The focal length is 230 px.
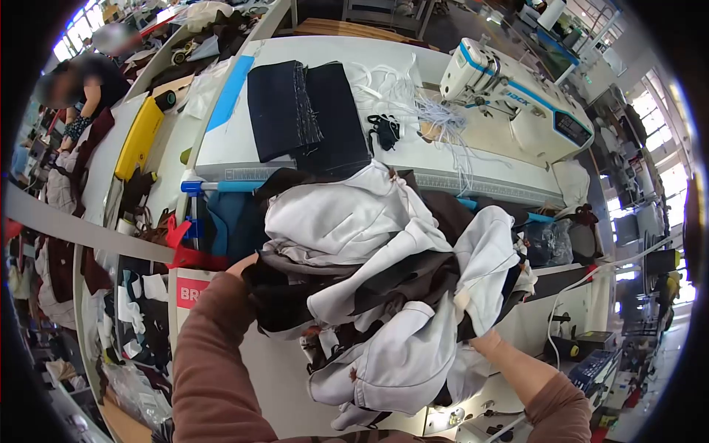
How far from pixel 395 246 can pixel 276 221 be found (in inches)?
6.77

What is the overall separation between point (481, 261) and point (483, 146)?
0.407 m

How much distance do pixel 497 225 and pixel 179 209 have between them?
1.846 ft

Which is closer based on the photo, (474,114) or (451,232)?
(451,232)

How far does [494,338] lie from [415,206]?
0.777ft

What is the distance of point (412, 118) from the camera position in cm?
47.5

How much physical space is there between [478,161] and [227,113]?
0.623 meters

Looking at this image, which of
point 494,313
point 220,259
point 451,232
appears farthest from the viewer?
point 220,259

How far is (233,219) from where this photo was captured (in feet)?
1.717

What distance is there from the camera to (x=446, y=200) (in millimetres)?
392

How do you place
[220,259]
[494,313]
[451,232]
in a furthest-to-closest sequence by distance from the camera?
[220,259], [451,232], [494,313]

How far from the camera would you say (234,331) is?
0.771ft

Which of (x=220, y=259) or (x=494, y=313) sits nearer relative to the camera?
(x=494, y=313)

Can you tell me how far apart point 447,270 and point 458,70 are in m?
0.391

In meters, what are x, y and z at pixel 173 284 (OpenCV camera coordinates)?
(-0.364, 0.111, 0.345)

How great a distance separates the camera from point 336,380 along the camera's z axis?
223mm

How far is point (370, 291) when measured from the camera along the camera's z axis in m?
0.240

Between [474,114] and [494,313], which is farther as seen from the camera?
[474,114]

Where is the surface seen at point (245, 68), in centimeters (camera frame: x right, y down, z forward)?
(-30.4, -45.8, 47.1)

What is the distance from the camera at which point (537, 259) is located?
0.513m

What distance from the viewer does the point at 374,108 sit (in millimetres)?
470

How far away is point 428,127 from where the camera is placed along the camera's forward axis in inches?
18.83

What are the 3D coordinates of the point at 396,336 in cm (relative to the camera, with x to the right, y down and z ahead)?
(4.0, 9.9, 19.3)
